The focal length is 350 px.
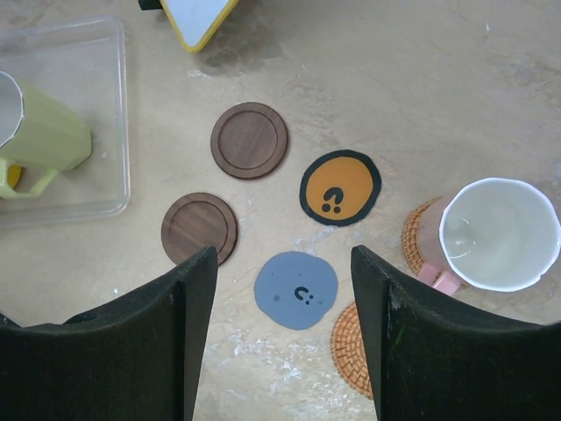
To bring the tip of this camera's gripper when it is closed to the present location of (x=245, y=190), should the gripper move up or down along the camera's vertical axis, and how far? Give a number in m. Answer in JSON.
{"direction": "up", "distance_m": 0.043}

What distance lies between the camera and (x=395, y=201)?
0.372 meters

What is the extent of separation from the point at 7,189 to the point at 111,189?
10.6cm

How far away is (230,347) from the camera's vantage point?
1.246 feet

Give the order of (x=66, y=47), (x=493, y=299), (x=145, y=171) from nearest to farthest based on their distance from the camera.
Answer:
(x=493, y=299)
(x=145, y=171)
(x=66, y=47)

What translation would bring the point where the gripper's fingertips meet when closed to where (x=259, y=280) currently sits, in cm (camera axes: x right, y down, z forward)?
(-2.9, 5.6, 23.1)

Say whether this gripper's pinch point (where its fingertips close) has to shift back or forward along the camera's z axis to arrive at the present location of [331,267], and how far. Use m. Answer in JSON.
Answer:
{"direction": "forward", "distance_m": 0.223}

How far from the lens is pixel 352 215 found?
0.376 meters

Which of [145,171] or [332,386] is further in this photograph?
[145,171]

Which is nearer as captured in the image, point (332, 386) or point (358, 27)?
point (332, 386)

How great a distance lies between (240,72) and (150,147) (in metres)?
0.141

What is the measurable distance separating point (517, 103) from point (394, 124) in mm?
131

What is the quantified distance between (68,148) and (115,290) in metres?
0.169

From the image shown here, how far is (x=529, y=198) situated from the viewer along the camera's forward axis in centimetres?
25.1

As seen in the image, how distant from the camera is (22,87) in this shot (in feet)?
1.026

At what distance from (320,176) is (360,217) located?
6.3 cm

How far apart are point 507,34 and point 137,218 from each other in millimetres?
468

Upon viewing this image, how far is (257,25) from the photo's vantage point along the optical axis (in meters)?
0.410

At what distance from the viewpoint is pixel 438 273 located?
290 millimetres

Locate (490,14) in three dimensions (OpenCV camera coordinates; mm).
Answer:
(227, -223, 378)

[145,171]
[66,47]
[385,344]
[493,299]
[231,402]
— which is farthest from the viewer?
[66,47]

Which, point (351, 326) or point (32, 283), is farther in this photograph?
point (32, 283)

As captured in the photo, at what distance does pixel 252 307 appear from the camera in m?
0.381

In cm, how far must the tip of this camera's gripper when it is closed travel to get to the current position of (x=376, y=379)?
6.2

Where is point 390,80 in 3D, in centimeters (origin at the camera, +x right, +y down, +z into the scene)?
(11.7, -15.1, 38.5)

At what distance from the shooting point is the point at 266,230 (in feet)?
1.268

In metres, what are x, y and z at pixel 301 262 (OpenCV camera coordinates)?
(0.017, 0.052, 0.377)
